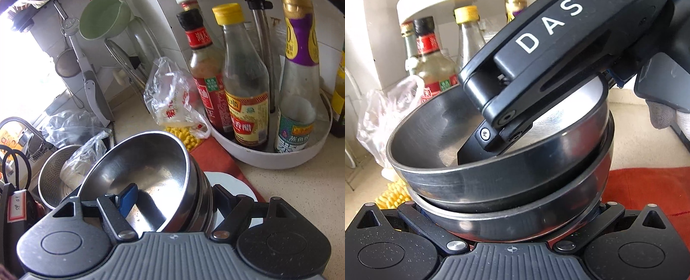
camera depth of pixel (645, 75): 7.8 centimetres.
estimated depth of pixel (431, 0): 17.8 centimetres.
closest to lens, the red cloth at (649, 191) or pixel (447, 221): Pixel (447, 221).
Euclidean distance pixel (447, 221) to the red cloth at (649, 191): 28.3 centimetres.
